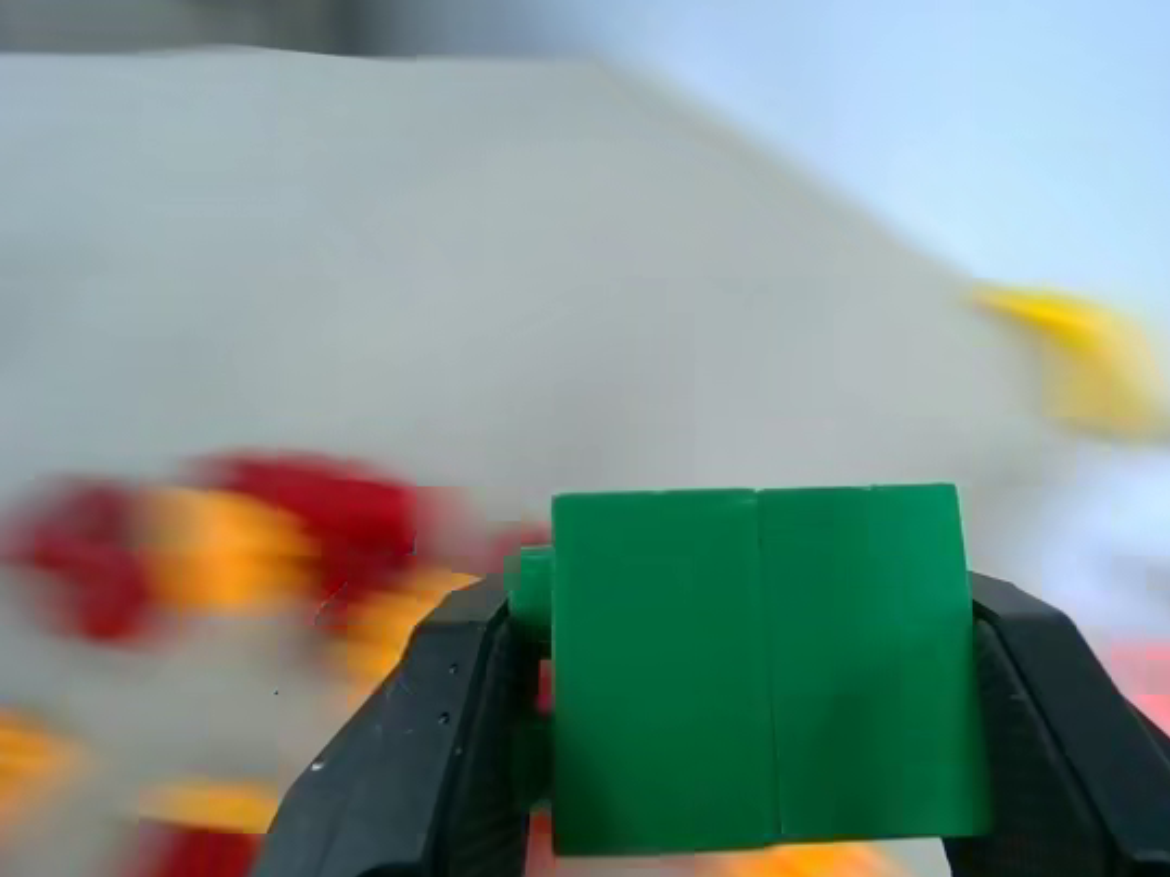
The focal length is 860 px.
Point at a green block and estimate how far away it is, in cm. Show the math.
Position in the image: (865, 580)
Edge pixels: (860, 489), (886, 837)
Span in the image = sqrt((886 - 860)**2 + (837 - 489)**2) = 349 px
Physical span ~ 3.3 cm
Depth = focal length * physical span / span in the image = 860 * 3.3 / 349 = 8.1 cm
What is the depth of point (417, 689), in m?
0.073
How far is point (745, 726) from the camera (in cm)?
8.0
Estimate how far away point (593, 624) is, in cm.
8.1
